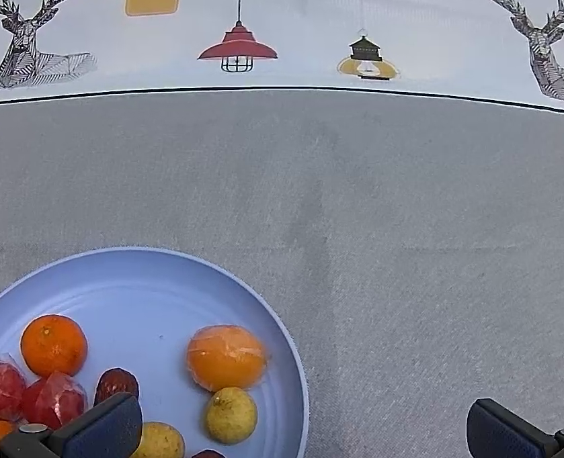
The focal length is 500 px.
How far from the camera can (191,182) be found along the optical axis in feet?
1.235

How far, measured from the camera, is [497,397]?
255 millimetres

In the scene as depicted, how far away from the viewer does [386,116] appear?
0.450 meters

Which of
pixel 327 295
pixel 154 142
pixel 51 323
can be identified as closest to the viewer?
pixel 51 323

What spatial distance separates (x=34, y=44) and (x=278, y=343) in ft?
1.541

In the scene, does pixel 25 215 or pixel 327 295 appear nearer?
pixel 327 295

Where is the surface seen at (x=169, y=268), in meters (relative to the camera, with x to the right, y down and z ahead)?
(-0.066, 0.022, 0.289)

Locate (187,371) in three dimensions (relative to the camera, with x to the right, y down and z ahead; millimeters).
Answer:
(-51, 76, 260)

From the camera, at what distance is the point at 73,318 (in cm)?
27.5

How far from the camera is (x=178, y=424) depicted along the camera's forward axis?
23.9cm

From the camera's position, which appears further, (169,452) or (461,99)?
(461,99)

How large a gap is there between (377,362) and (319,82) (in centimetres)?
30.9

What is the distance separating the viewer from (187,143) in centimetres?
41.0

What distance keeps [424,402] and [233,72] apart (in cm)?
37.0

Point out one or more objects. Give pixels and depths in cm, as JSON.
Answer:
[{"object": "light blue plate", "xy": [148, 277], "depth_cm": 29.0}]

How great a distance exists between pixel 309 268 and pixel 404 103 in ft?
0.765

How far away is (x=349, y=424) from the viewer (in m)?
0.244

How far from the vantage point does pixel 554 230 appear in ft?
1.172
